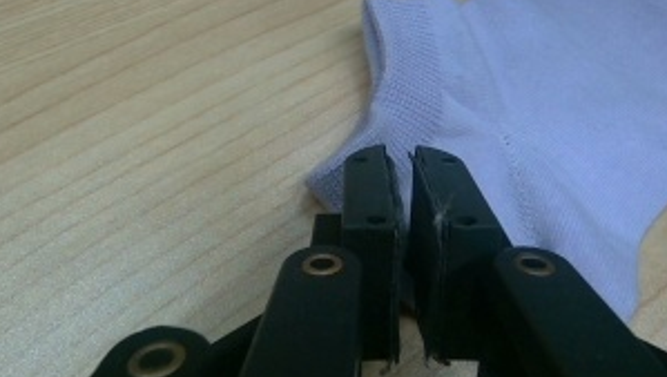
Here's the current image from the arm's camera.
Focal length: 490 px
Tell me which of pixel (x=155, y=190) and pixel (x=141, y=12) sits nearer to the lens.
pixel (x=155, y=190)

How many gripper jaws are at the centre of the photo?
Two

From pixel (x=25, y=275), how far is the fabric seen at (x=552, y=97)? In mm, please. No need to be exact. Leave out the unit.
134

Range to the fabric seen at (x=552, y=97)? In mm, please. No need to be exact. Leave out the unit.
132

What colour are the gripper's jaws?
Black

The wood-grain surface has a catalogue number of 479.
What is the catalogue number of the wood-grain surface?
The wood-grain surface's catalogue number is 479.

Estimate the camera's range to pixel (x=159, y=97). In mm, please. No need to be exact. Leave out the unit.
124

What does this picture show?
A black robot gripper is positioned over a piece of pale lavender knitted fabric lying on a light wood-grain surface.

